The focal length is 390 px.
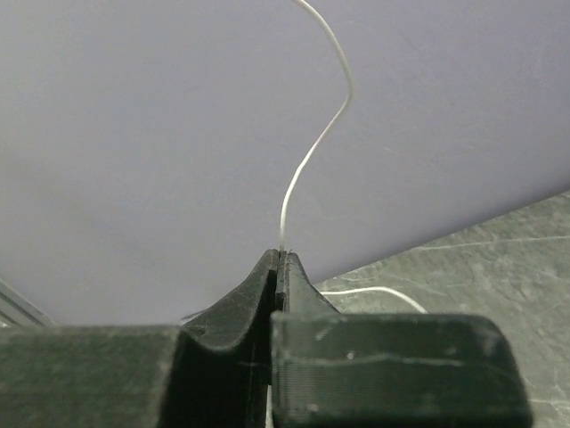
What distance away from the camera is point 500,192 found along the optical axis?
0.589m

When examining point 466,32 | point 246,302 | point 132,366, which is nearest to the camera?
point 132,366

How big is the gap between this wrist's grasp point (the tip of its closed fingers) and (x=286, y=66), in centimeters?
37.2

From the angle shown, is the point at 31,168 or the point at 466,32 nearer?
the point at 466,32

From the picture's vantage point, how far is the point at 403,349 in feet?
0.104

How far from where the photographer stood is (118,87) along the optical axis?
46.6 cm

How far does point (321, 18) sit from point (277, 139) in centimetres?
15.7

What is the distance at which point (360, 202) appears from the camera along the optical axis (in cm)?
58.6

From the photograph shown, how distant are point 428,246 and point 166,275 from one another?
42.7 centimetres

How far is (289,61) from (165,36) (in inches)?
5.68

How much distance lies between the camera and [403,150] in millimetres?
540

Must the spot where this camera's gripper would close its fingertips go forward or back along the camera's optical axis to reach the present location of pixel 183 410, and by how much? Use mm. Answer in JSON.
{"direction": "back", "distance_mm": 113}

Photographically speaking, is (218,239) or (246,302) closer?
(246,302)

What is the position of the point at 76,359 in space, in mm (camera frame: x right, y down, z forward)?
(-17, 12, 32)

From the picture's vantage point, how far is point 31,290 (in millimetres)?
643

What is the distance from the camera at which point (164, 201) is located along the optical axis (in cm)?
56.3

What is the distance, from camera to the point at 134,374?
0.103 ft

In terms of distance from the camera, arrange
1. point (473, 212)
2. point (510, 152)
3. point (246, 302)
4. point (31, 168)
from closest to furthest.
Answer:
point (246, 302) < point (31, 168) < point (510, 152) < point (473, 212)

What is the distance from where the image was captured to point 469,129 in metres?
0.528

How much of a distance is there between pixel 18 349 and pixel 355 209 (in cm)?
57.4

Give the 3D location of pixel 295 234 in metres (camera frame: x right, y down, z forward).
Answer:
(0.017, 0.032, 0.612)

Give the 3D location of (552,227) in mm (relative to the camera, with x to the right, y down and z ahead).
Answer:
(376, 19, 526)

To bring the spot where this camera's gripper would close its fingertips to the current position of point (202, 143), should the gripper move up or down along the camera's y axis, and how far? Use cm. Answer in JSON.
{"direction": "up", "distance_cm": 11.2}

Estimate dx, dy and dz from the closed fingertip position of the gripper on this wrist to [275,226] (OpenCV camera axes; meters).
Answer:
(-0.013, 0.001, 0.452)

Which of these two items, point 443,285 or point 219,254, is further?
point 219,254

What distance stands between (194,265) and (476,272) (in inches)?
16.89

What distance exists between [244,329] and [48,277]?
675 mm
